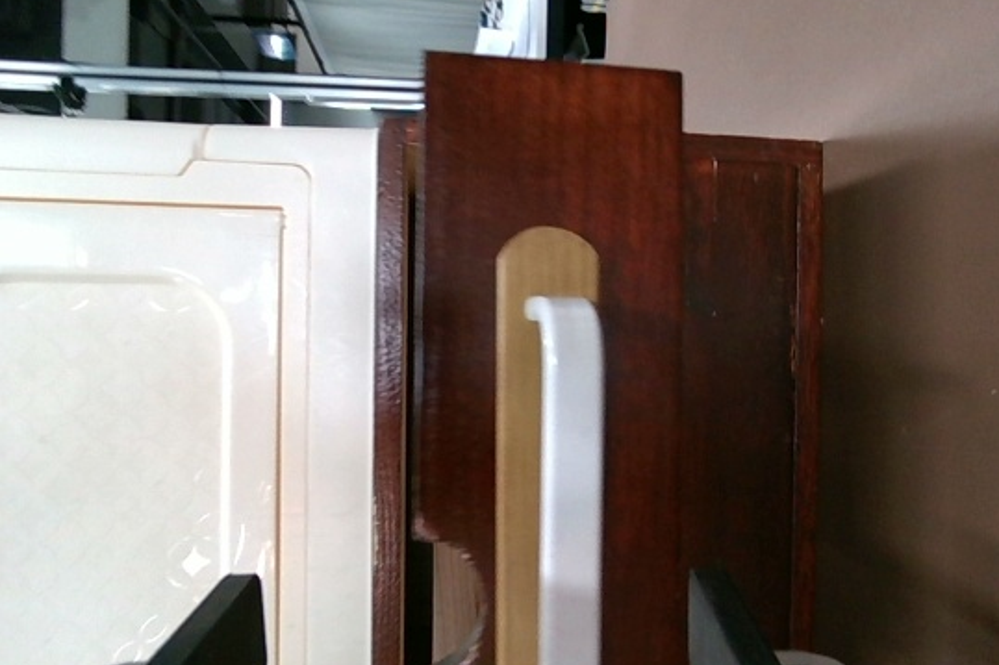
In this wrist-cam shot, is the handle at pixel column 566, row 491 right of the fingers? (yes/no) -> Yes.
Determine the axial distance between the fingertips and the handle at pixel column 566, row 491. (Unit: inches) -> 0.3 in along the approach axis.
